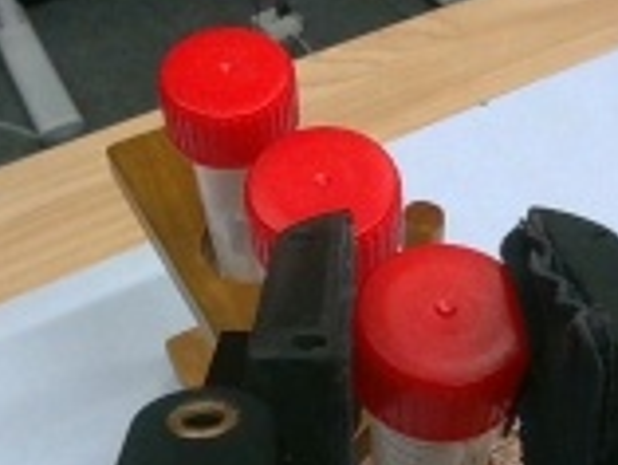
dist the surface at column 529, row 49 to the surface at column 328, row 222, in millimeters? 337
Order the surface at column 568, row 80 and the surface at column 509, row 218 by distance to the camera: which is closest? surface at column 509, row 218
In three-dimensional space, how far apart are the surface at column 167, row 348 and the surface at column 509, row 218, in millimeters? 125
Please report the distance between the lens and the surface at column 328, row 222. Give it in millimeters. 93
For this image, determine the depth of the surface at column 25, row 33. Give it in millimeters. 1538
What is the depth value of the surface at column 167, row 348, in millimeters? 244
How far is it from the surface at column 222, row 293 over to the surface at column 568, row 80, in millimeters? 235
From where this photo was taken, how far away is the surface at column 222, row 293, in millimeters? 162
